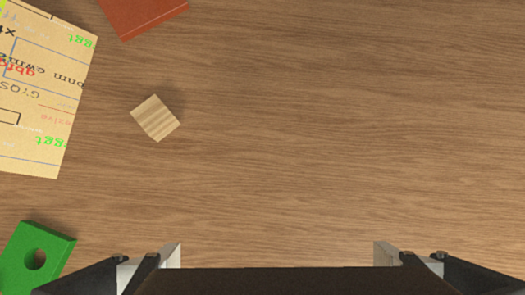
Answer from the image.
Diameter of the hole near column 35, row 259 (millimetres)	19 millimeters
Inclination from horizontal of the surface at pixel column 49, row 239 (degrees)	0°
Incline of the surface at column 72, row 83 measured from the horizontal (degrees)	42°
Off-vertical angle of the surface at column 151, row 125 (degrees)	90°
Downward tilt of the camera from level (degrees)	79°
